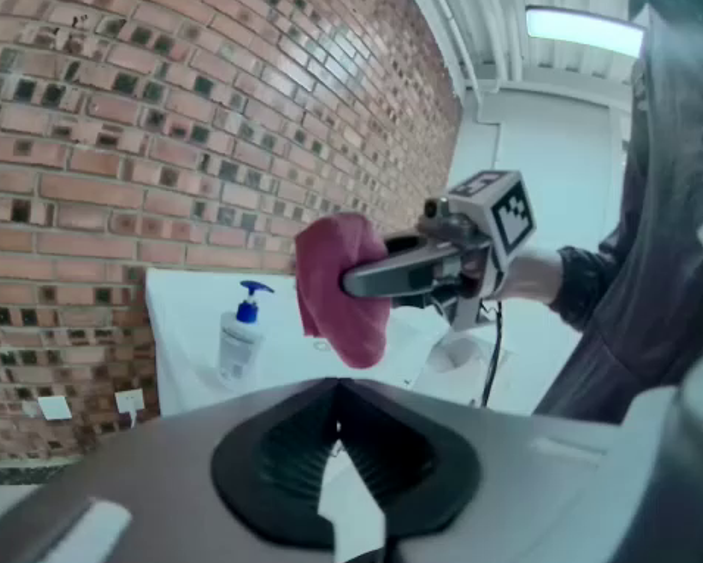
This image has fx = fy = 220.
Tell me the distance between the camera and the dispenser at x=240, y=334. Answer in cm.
around 27.2 cm
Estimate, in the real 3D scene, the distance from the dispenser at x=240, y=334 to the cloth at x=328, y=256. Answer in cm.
around 18.3 cm
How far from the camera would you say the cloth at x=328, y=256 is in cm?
around 18.1 cm
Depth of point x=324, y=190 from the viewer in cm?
around 79.9 cm
